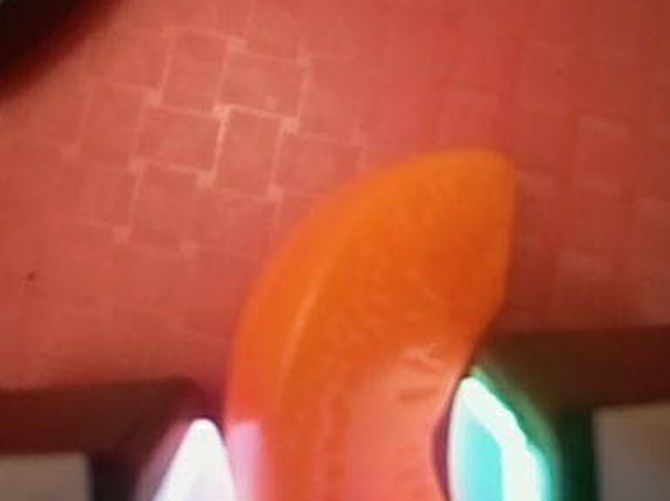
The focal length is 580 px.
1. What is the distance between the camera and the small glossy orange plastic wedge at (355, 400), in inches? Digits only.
2.4
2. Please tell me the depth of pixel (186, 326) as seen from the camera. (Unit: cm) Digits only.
6.8
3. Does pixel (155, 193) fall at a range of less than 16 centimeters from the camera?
Yes.
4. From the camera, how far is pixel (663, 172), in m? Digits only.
0.070
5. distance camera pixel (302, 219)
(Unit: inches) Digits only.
2.7
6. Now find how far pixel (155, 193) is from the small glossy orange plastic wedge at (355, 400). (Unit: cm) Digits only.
3.4
